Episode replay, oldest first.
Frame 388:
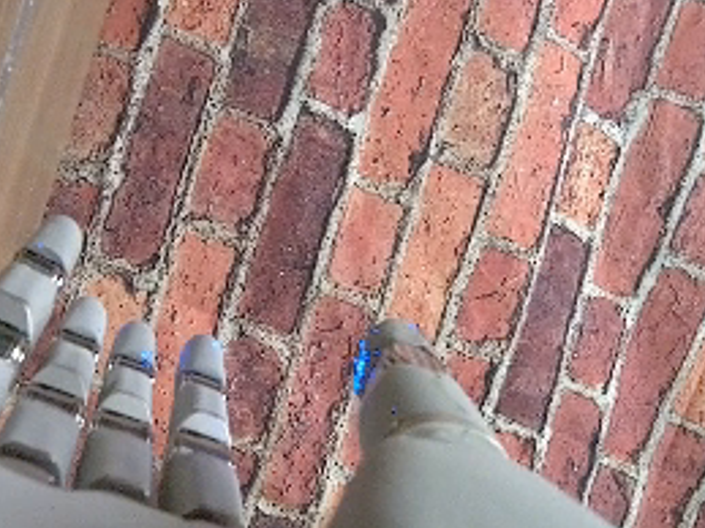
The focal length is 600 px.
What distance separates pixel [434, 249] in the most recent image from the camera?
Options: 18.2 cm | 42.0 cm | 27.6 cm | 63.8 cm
63.8 cm
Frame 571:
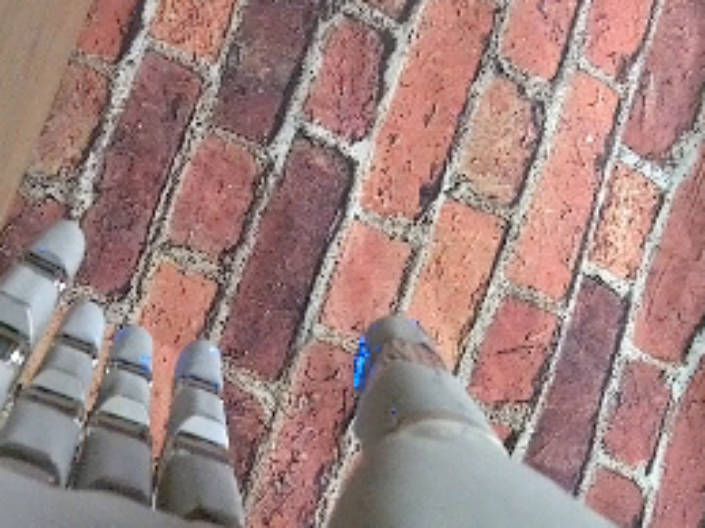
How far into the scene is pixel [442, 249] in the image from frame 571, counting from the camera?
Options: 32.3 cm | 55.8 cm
55.8 cm
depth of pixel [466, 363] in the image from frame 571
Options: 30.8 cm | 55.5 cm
55.5 cm
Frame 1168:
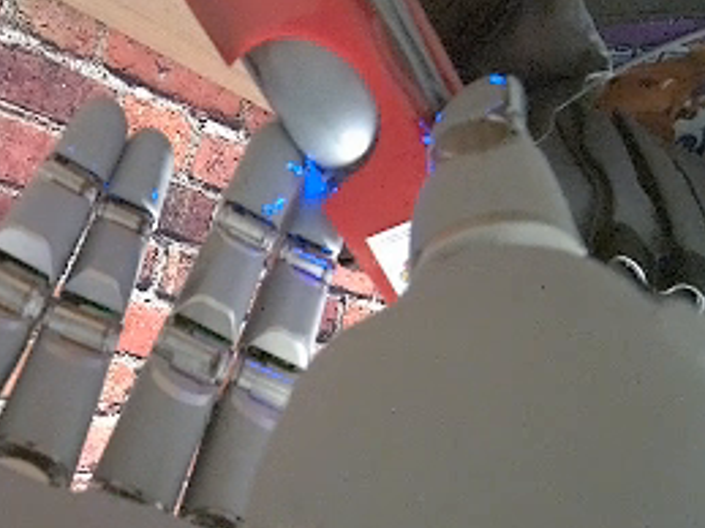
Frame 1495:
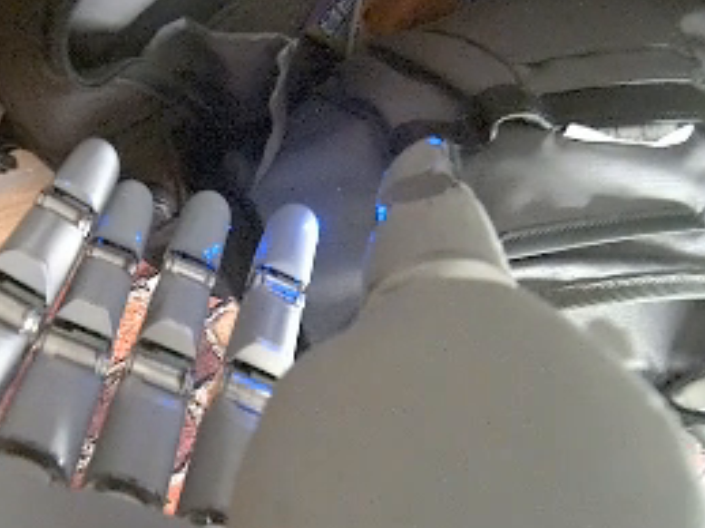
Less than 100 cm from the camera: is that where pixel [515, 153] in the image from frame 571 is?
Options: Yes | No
Yes
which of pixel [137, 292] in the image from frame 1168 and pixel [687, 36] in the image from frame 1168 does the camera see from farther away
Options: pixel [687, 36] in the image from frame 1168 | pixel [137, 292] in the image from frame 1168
pixel [137, 292] in the image from frame 1168
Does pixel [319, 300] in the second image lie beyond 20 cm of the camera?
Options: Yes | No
Yes
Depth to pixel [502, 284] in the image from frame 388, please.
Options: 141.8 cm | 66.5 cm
66.5 cm
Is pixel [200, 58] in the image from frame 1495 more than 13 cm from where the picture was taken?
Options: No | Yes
Yes
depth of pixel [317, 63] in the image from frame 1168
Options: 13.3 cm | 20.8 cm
13.3 cm
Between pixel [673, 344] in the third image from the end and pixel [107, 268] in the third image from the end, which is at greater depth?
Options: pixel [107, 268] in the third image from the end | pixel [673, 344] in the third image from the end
pixel [673, 344] in the third image from the end
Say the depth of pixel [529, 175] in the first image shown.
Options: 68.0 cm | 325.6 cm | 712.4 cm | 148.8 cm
68.0 cm
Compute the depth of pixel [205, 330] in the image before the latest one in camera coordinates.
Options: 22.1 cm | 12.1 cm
12.1 cm
